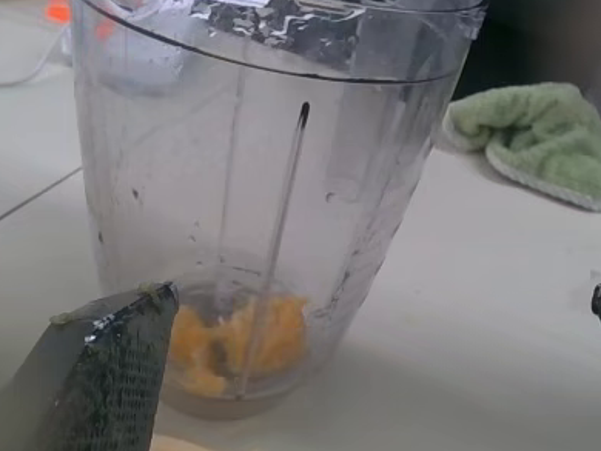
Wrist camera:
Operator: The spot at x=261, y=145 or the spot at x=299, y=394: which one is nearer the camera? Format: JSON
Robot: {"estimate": "spot at x=261, y=145"}
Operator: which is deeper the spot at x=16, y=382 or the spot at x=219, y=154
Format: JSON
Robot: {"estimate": "spot at x=219, y=154"}
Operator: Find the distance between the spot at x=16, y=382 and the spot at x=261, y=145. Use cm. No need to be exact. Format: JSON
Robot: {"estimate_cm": 11}
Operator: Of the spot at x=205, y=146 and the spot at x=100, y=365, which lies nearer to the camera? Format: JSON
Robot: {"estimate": "spot at x=100, y=365"}
